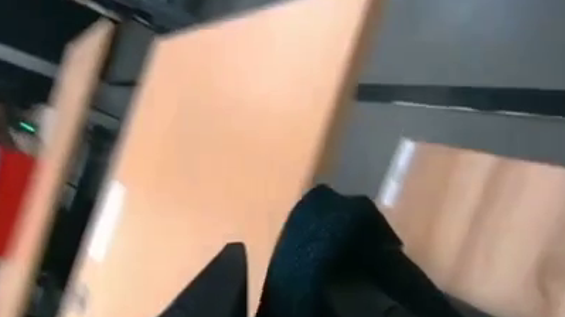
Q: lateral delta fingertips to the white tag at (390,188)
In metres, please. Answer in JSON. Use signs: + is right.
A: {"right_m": 0.152}
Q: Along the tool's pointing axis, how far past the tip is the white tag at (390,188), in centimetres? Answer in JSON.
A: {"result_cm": 32.9}
